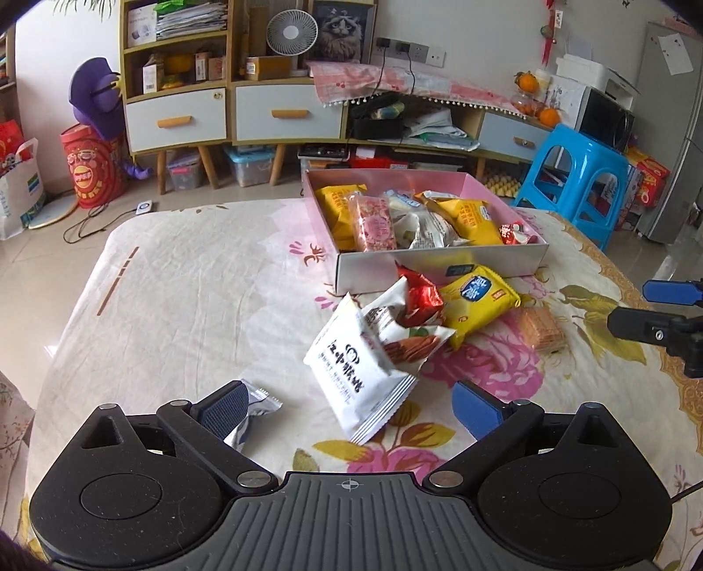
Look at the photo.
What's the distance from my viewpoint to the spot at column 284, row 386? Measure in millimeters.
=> ~226 millimeters
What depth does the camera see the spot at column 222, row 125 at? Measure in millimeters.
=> ~902 millimeters
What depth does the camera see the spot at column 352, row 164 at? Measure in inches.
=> ~44.0 inches
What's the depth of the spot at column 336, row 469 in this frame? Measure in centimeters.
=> ~18.6 centimeters
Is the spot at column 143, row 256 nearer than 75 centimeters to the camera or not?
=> yes
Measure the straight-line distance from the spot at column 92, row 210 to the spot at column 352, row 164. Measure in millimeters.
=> ~1046 millimeters
